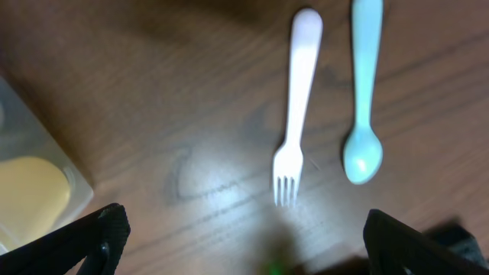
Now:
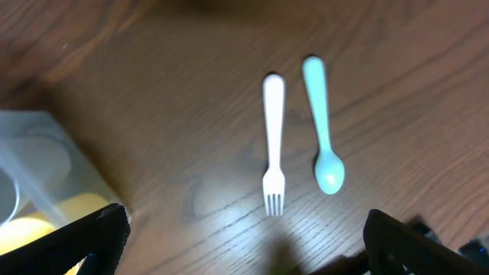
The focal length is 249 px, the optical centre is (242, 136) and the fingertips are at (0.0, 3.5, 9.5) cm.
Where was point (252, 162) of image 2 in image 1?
[263, 134]
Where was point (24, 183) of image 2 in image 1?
out of view
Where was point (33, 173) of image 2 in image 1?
out of view
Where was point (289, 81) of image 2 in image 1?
[329, 24]
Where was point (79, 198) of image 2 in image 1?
[21, 164]
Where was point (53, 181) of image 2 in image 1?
out of view
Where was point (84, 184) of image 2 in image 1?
[27, 144]
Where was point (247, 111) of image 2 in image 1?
[265, 60]
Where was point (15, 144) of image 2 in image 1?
out of view
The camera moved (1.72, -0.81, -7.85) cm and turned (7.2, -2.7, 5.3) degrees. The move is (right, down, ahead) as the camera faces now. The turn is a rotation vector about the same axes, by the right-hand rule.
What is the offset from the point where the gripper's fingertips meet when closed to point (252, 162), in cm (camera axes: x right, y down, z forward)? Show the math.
In image 1: (263, 134)
Lens distortion: small
With the camera's turn undone = (263, 134) rotated by (-7.2, 2.7, -5.3) degrees = (276, 163)
Disparity in x = 276 - 252 = 24 px
Pixels from centre = 276 - 242 = 34 px
Depth = (focal length * move right - pixels from centre * move ahead) / disparity = (249 * 1.72 - 34 * (-7.85)) / 24 = (428.28 - (-266.9)) / 24 = 695.18 / 24 = 29.0 cm
Right of the camera = (x - centre x) * depth / focal length = (252 - 242) * 29.0 / 249 = 1.2 cm
Down from the camera = (y - centre y) * depth / focal length = (162 - 136) * 29.0 / 249 = 3.0 cm
From the fingertips = (right, down, depth) - fingertips = (1.2, 3.0, 29.0) - (0.0, 3.5, 9.5) = (1.2, -0.5, 19.5) cm
Is that point where the fingertips would close? no
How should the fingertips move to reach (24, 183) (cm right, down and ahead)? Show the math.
In image 1: out of view, so can't triangulate
Depth by eye: about 19.8 cm
Right of the camera: about -17.5 cm
Down from the camera: about 3.8 cm
From the fingertips = (right, down, depth) - fingertips = (-17.5, 3.8, 19.8) - (0.0, 3.5, 9.5) = (-17.5, 0.3, 10.3) cm
Is that point where the fingertips would close? no
